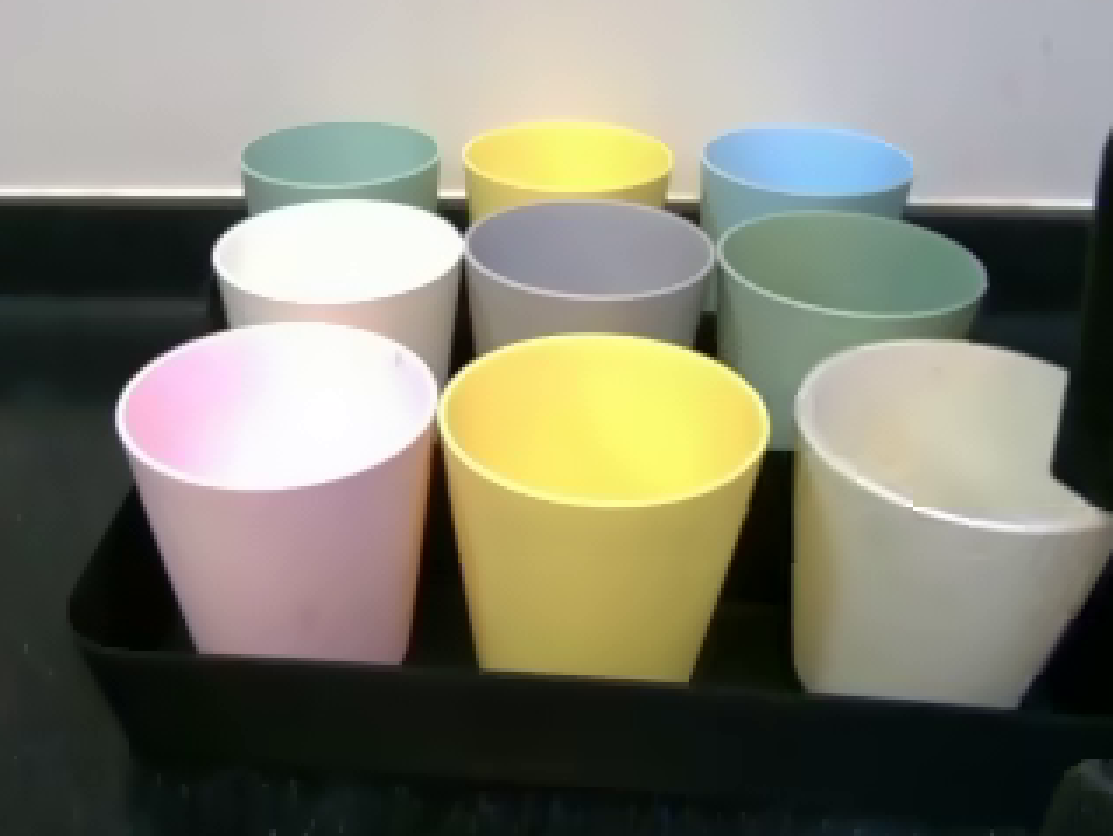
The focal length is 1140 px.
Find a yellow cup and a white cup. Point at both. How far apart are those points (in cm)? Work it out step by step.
Yellow cup: pixel (600, 424), depth ≈ 30.9 cm
White cup: pixel (950, 547), depth ≈ 24.7 cm
Difference across the image ≈ 7.4 cm
Depth difference = 30.9 - 24.7 = 6.2 cm
Distance = √(difference across the image² + depth difference²) = √(7.4² + 6.2²) = 9.7 cm
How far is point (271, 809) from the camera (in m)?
0.28
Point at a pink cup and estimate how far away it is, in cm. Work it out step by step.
Pixel: (274, 418)
Opposite edges: (263, 656), (281, 324)
Apparent size = √((281 - 263)² + (656 - 324)²) = 332 px
True size ≈ 8.7 cm
Distance = focal length · true size / apparent size = 1140 · 8.7 / 332 = 29.9 cm
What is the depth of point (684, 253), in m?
0.36
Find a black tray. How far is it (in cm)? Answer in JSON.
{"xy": [726, 739], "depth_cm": 27.3}
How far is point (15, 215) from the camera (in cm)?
49.6
